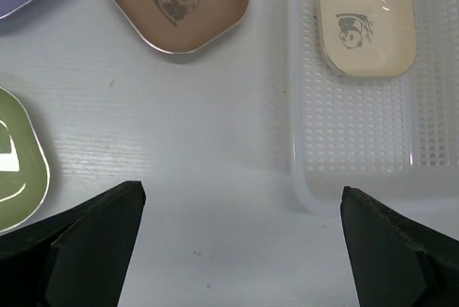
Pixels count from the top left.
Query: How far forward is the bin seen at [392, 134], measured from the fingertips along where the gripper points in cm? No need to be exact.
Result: roughly 27 cm
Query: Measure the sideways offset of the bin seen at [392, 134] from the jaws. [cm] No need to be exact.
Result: 20 cm right
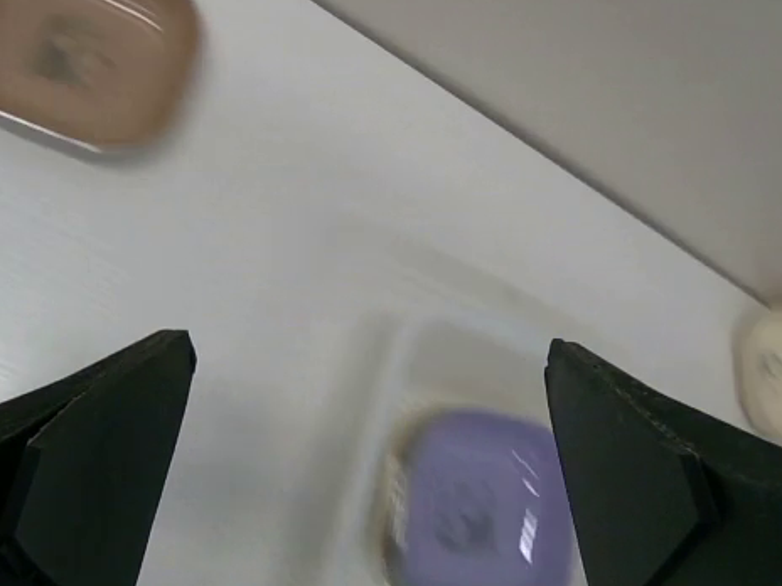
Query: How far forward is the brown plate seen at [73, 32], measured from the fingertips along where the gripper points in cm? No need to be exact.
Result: roughly 33 cm
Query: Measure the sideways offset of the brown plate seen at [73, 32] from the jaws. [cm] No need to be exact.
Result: 21 cm left
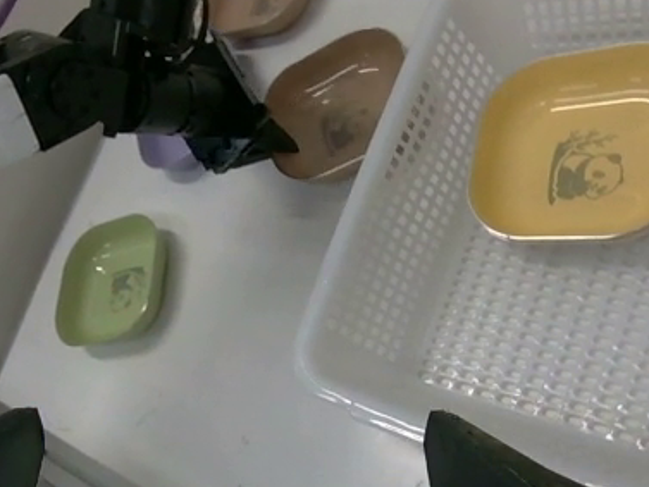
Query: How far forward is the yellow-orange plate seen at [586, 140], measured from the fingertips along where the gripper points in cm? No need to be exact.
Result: roughly 34 cm
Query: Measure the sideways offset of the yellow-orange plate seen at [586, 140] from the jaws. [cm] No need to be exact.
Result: 24 cm right
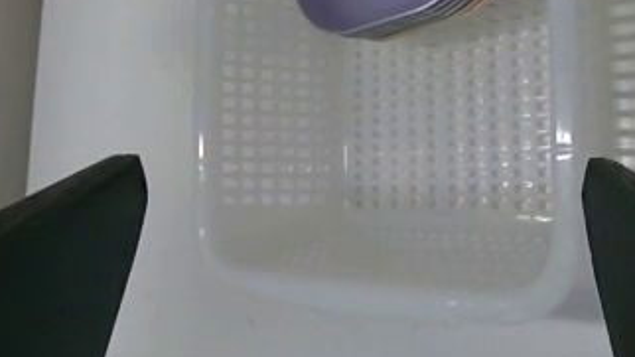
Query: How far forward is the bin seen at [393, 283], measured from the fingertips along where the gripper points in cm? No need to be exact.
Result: roughly 9 cm
